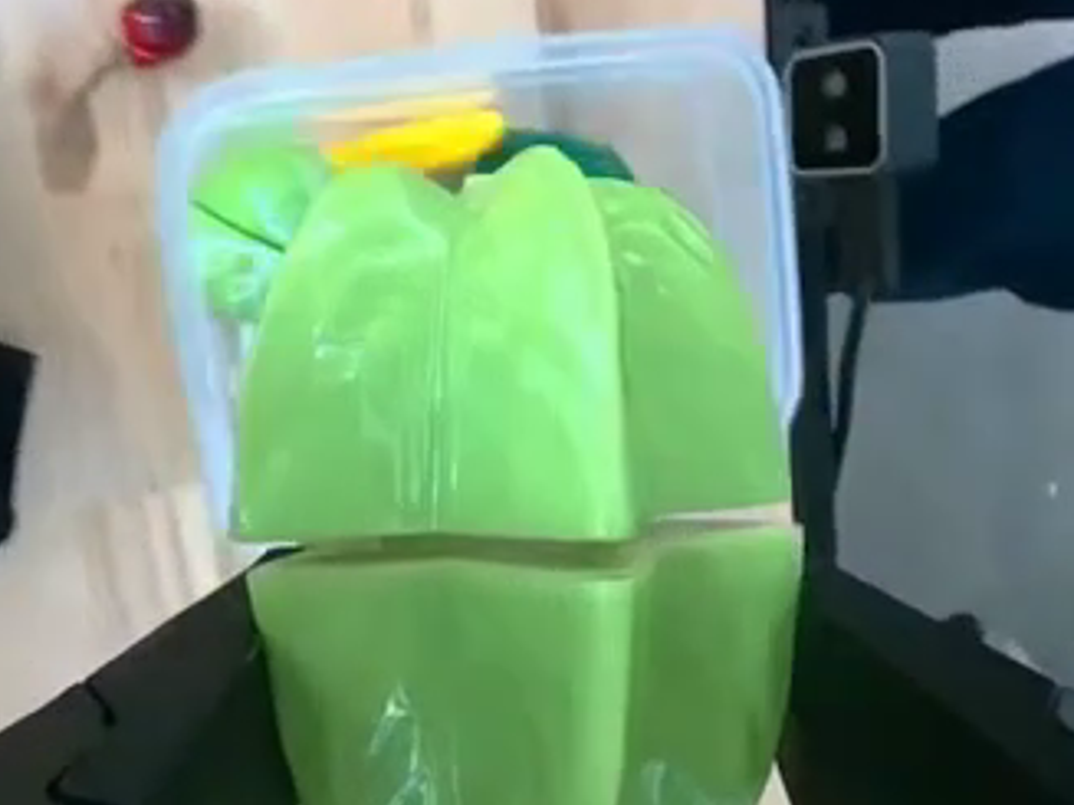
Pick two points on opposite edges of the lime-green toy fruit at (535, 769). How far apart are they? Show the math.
Real size ~ 4.1 cm
Edges: (298, 783), (770, 756)
Size in pixels = sqrt((770 - 298)**2 + (783 - 756)**2) = 473 px
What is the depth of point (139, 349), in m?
0.321
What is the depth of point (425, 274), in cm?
9.0
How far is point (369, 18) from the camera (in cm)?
33.4
